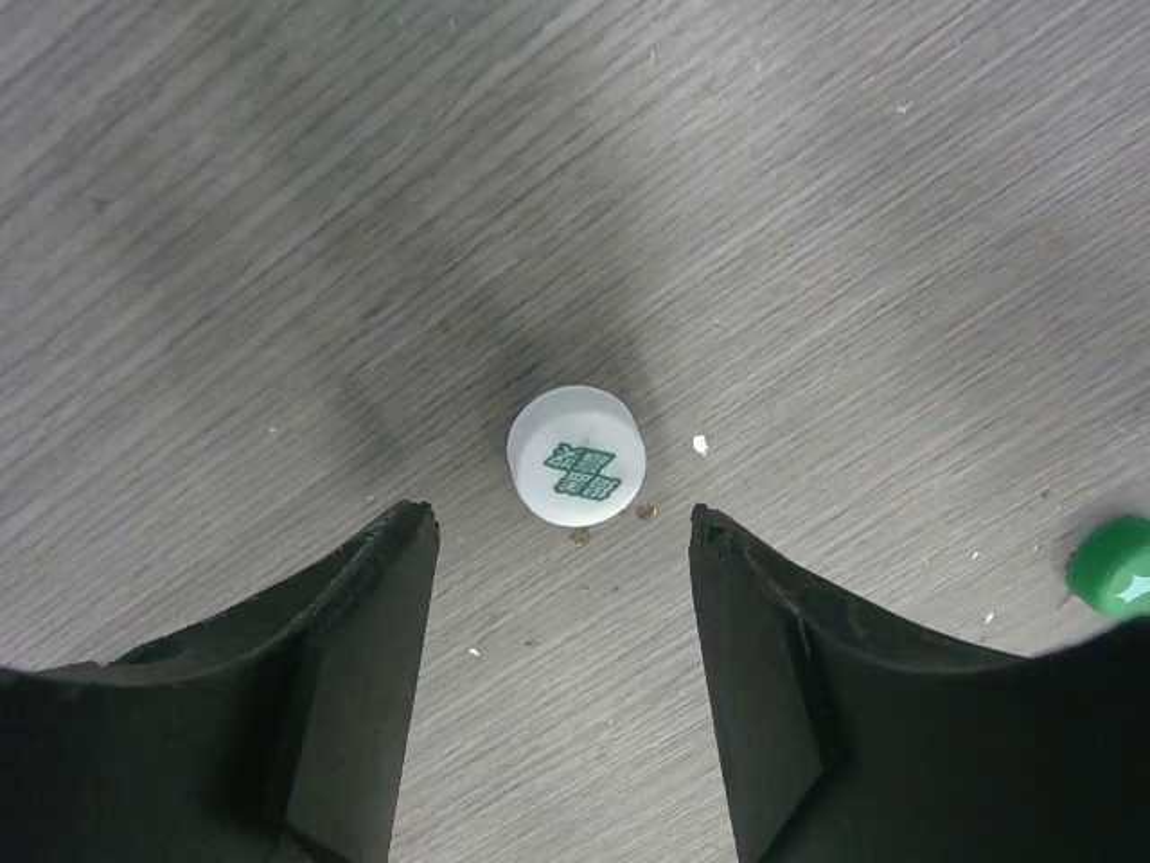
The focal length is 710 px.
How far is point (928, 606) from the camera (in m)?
0.208
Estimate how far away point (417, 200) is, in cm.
13.4
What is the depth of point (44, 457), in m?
0.143
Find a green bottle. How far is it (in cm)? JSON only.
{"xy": [1107, 574], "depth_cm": 20.1}
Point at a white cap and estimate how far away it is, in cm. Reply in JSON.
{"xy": [577, 453], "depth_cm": 15.0}
